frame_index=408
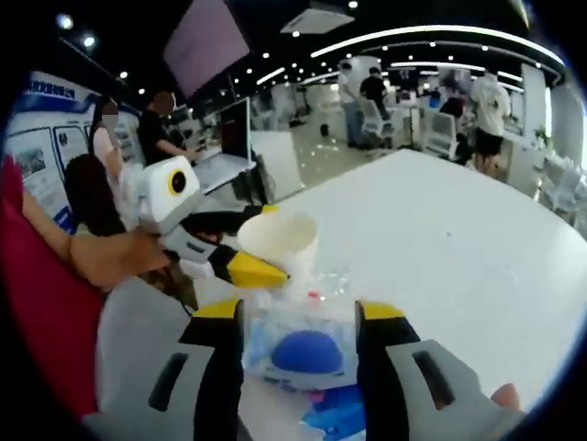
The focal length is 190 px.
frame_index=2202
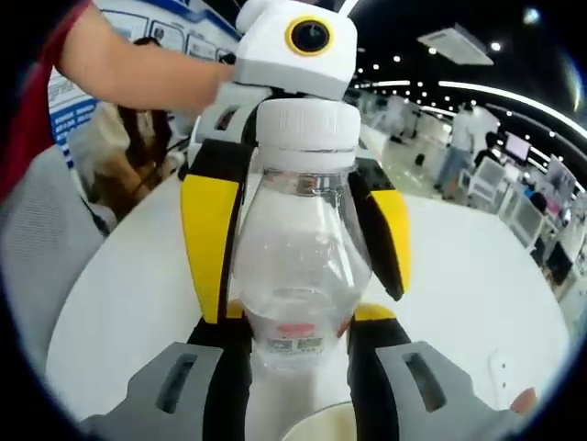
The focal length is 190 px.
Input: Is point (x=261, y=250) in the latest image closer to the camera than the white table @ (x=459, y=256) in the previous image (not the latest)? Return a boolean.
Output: True
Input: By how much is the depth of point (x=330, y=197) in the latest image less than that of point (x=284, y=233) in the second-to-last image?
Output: 114 mm.
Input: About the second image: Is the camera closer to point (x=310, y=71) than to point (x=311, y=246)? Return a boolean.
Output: False
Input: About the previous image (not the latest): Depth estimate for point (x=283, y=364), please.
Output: 238 mm.
